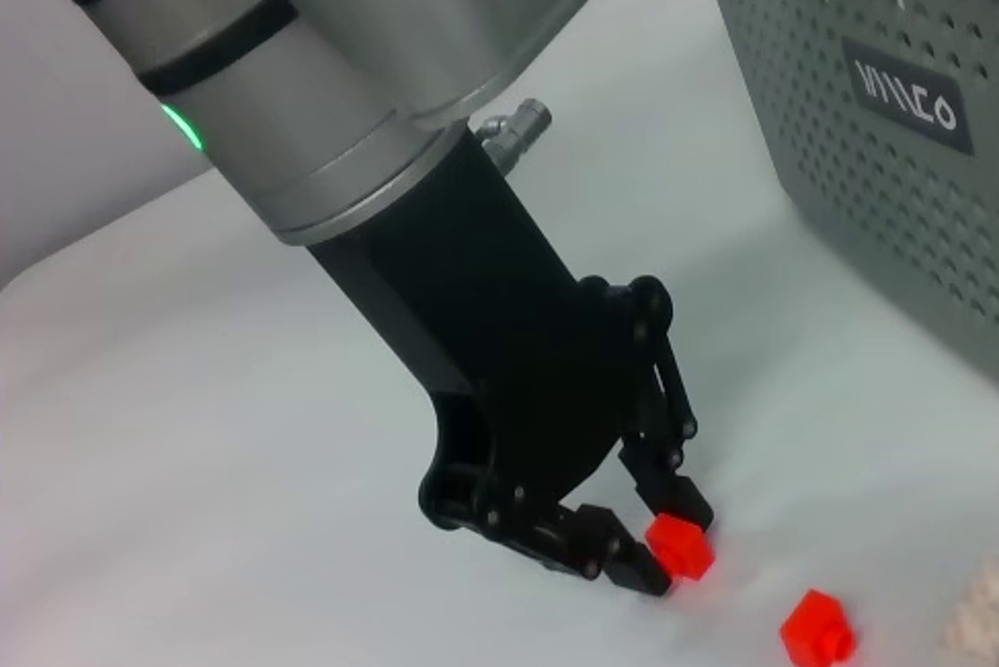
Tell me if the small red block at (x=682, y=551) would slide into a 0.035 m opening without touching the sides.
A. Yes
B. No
A
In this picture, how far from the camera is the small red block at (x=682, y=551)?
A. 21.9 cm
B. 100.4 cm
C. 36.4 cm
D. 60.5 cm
C
